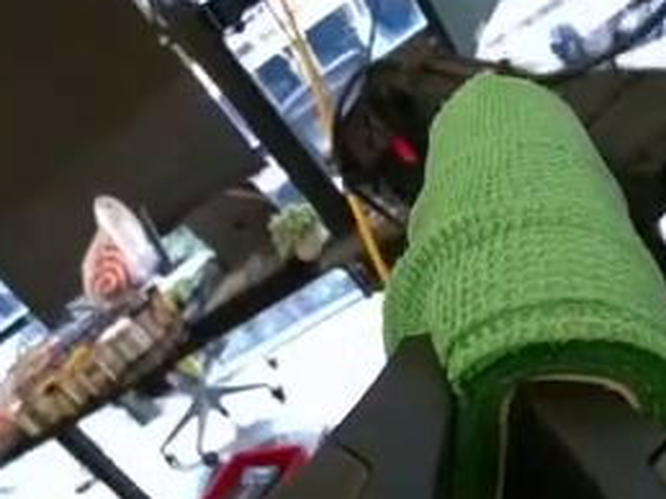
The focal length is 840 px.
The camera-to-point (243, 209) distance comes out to 2.51 meters.
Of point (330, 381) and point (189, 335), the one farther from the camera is point (330, 381).
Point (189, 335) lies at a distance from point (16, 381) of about 0.77 meters.
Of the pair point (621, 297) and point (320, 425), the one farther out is point (320, 425).
